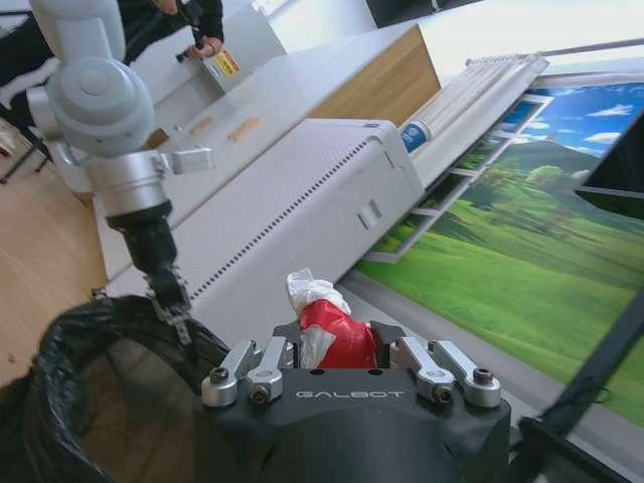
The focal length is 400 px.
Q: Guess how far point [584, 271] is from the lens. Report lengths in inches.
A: It's 41.5 in away.
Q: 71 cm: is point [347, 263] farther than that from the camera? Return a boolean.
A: True
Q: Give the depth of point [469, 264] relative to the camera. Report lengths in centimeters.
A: Around 127.7 cm.
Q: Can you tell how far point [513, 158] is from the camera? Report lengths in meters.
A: Maybe 1.539 m.
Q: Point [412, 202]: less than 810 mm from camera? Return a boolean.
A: False
